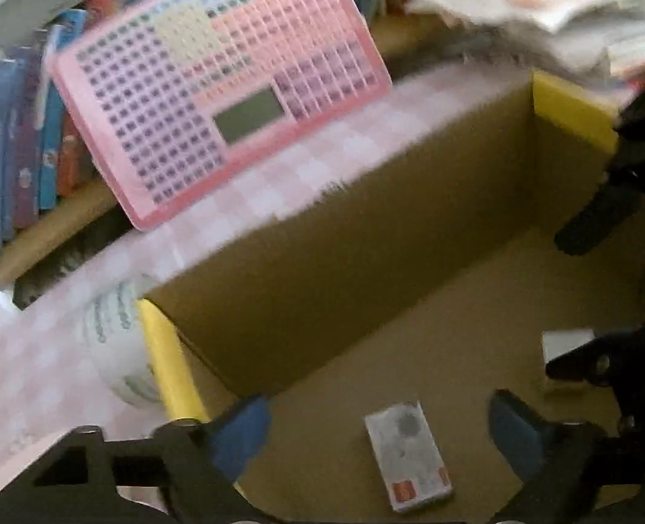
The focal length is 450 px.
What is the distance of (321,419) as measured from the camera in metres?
0.256

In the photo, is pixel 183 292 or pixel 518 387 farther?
pixel 518 387

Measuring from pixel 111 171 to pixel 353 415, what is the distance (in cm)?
33.8

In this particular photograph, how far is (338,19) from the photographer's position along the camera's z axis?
17.54 inches

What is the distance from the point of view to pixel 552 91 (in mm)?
210

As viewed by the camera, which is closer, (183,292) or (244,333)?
(183,292)

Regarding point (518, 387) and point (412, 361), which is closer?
point (518, 387)

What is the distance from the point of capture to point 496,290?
0.275m

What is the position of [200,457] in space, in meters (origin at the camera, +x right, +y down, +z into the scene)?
(-0.026, 0.039, 0.085)

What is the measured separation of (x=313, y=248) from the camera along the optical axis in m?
0.219

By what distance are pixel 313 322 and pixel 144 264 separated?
238 millimetres

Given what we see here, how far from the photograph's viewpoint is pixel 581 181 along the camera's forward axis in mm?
227

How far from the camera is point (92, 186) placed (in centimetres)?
48.6

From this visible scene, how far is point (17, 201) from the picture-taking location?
1.521 ft

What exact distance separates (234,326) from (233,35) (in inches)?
13.13

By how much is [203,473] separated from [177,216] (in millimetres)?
401

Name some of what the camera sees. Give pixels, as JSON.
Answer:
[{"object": "white charger", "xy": [564, 346]}]

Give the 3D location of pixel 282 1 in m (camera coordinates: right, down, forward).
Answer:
(-0.049, -0.275, 0.425)
